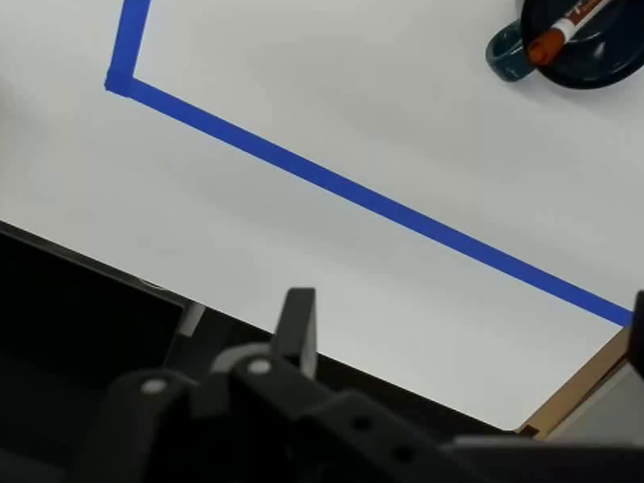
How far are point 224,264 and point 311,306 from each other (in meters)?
0.583

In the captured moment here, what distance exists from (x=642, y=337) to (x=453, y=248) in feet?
1.632

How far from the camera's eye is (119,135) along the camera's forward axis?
0.645m

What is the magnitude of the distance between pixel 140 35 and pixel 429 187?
321 mm

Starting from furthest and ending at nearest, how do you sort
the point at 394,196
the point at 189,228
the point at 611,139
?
the point at 189,228
the point at 394,196
the point at 611,139

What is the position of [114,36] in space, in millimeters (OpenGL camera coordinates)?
(-200, 199, -586)

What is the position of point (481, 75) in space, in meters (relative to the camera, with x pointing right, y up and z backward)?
(0.147, 0.153, -0.534)

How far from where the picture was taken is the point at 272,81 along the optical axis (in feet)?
1.896

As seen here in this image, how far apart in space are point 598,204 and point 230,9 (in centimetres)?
40.7

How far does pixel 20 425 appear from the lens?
3.876 ft

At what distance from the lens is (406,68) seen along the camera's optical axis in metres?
0.545

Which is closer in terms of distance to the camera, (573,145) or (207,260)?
(573,145)

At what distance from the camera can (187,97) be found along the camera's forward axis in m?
0.607

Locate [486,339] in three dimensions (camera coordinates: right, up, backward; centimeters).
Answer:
(20.1, -11.9, -70.4)

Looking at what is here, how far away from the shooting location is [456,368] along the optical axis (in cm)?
74.1

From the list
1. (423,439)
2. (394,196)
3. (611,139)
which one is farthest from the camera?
(394,196)

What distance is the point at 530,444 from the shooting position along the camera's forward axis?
95 mm

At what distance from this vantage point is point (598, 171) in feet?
1.844

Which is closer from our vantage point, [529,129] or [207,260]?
[529,129]

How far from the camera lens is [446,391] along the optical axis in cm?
76.9

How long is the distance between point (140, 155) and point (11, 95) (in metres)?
0.144

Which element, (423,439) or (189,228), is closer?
(423,439)

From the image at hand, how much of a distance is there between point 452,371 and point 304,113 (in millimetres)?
382
